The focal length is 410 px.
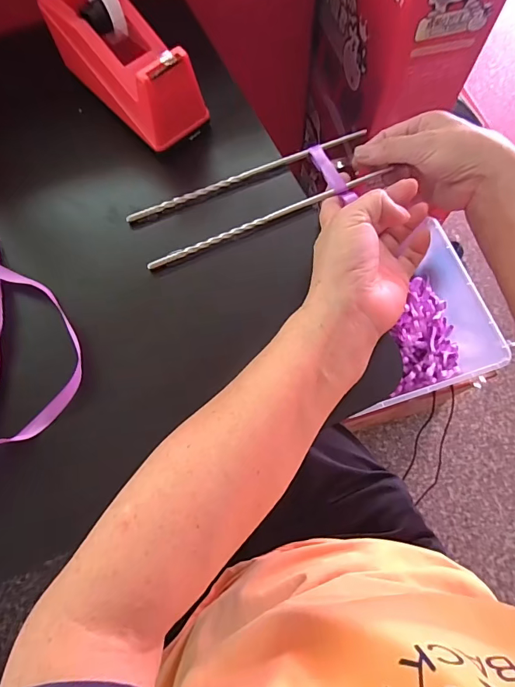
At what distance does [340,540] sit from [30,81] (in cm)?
57.7

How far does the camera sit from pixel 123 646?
0.196 m

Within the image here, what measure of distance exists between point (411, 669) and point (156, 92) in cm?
41.6

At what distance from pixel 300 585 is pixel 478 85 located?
1.893 metres

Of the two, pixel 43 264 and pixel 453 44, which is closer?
pixel 453 44

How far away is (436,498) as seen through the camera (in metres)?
0.988

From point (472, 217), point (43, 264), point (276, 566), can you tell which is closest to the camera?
point (472, 217)

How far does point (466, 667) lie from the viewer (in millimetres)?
208

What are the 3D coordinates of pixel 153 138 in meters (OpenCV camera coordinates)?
(-0.089, -0.176, 0.354)

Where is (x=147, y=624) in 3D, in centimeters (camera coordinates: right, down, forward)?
(-5.5, 14.1, 20.7)

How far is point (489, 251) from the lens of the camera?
0.342 meters

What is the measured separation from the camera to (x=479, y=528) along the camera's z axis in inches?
38.03

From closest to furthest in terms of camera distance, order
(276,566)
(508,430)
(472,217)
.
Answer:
(472,217) → (276,566) → (508,430)

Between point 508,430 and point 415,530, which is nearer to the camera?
point 415,530

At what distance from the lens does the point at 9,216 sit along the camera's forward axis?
1.729ft

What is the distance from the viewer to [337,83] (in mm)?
563

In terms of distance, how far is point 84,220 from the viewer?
0.510m

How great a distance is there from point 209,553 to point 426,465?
92.8cm

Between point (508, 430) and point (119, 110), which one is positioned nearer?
point (119, 110)

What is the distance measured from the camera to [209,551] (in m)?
0.223

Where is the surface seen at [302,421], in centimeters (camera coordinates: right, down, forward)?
(2.7, 4.7, 24.8)

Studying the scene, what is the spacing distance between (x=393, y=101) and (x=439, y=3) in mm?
98

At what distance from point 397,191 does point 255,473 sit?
0.747 ft
